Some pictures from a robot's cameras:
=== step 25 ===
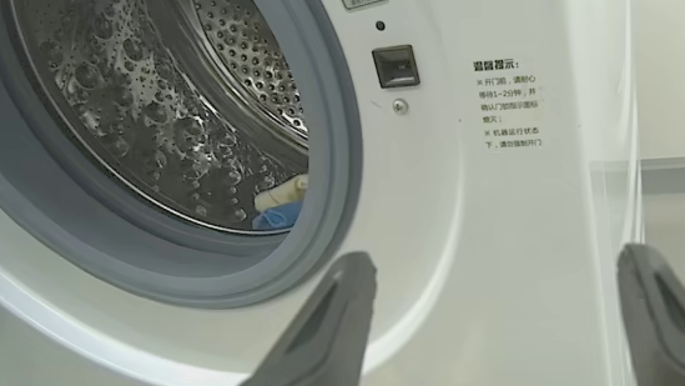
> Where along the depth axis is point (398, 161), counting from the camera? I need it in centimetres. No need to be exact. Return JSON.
{"estimate_cm": 36}
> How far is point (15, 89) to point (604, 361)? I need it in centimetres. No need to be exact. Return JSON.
{"estimate_cm": 49}
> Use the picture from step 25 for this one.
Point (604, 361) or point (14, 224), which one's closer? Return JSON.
{"estimate": "point (604, 361)"}
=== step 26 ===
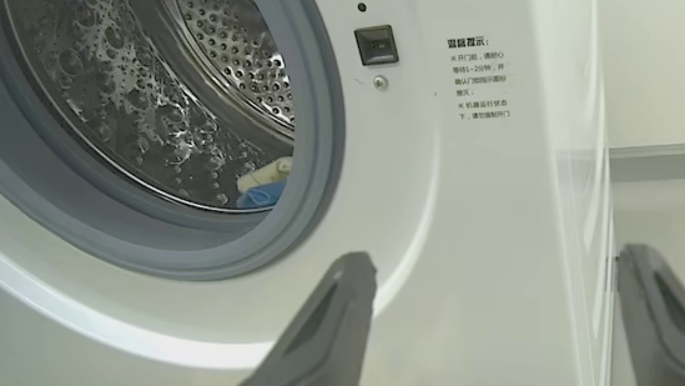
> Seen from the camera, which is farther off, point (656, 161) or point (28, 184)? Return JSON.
{"estimate": "point (656, 161)"}
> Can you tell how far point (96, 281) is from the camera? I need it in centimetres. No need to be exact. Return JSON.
{"estimate_cm": 59}
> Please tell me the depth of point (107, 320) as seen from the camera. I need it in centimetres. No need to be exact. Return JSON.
{"estimate_cm": 61}
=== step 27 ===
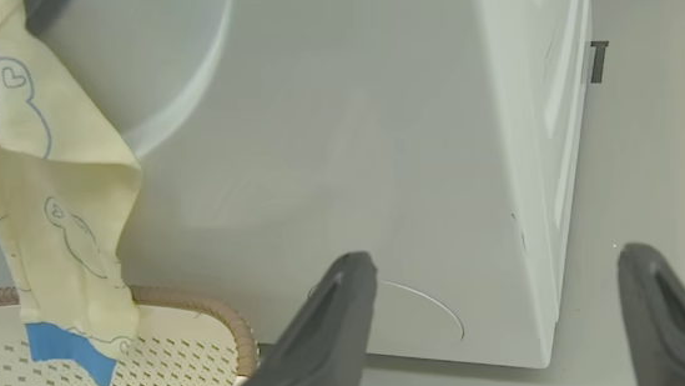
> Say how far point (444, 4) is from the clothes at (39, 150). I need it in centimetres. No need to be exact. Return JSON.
{"estimate_cm": 21}
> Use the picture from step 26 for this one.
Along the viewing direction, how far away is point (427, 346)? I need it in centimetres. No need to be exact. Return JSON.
{"estimate_cm": 45}
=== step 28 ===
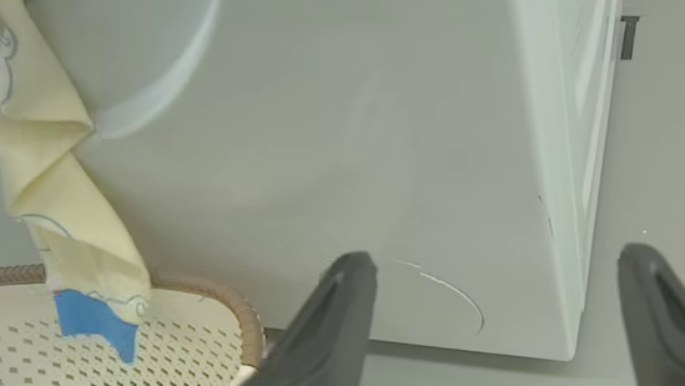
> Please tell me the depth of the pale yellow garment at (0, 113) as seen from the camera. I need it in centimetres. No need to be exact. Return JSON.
{"estimate_cm": 35}
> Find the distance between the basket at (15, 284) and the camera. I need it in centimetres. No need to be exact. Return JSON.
{"estimate_cm": 48}
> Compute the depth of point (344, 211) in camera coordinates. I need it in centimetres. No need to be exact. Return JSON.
{"estimate_cm": 33}
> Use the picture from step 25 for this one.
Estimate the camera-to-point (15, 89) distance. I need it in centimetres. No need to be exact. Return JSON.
{"estimate_cm": 55}
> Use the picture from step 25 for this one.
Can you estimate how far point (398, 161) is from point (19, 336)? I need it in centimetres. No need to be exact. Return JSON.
{"estimate_cm": 42}
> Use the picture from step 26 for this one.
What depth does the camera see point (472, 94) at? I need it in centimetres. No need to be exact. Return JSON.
{"estimate_cm": 33}
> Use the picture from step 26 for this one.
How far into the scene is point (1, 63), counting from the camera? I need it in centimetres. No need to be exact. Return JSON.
{"estimate_cm": 56}
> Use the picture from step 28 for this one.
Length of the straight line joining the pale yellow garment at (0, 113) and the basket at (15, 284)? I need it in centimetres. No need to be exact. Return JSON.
{"estimate_cm": 17}
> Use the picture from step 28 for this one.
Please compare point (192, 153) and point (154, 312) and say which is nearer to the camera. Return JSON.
{"estimate": "point (192, 153)"}
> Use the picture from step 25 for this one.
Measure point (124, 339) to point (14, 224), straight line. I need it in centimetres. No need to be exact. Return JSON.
{"estimate_cm": 13}
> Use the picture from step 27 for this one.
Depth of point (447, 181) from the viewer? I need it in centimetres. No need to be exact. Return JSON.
{"estimate_cm": 30}
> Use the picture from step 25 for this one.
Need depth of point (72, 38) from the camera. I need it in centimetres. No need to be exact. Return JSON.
{"estimate_cm": 60}
